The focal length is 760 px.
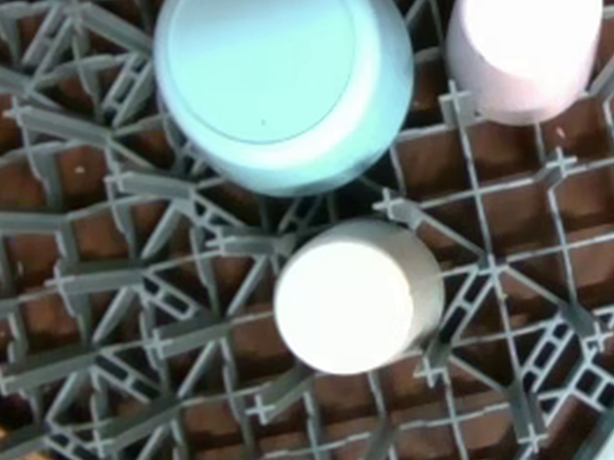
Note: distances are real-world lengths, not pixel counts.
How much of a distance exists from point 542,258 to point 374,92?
0.435 ft

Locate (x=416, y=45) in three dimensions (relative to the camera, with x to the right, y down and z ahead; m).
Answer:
(0.059, -0.097, 0.405)

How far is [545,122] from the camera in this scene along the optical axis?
390mm

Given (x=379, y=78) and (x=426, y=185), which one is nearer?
(x=379, y=78)

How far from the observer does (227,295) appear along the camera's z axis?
43.1 cm

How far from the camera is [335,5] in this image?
1.075 ft

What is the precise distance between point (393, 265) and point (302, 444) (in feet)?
0.510

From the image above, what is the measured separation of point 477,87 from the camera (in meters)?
0.355

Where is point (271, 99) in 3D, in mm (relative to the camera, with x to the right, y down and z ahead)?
(-13, -55, 337)

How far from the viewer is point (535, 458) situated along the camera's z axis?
0.388m

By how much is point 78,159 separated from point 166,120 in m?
0.058

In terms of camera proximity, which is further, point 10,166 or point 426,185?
point 10,166

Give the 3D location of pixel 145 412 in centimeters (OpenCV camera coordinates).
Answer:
(-8.5, 10.0, 43.0)

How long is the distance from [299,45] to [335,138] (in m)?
0.041

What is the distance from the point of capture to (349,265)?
314 mm

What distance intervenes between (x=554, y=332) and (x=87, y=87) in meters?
0.284

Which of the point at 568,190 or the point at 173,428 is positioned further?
the point at 173,428

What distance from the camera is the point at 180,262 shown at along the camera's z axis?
431 millimetres

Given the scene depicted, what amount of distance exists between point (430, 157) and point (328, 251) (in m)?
0.116

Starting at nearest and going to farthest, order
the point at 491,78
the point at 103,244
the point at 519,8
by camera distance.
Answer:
the point at 519,8 < the point at 491,78 < the point at 103,244

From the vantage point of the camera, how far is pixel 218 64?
34.2 centimetres

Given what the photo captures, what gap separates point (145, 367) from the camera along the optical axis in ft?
1.442

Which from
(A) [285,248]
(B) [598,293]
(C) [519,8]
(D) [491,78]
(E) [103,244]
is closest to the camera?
(C) [519,8]
